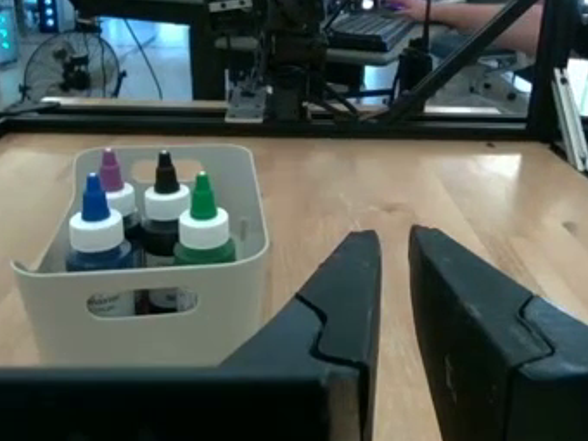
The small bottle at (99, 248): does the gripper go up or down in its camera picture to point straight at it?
down

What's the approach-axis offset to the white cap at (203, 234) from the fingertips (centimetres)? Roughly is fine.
17 centimeters

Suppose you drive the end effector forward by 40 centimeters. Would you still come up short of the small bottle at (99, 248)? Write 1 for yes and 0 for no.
0

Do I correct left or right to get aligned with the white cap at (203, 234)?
left

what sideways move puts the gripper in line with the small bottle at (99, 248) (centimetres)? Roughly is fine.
left 14 centimeters

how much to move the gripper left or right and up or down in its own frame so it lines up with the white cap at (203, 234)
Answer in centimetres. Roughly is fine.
left 8 centimeters, down 9 centimeters

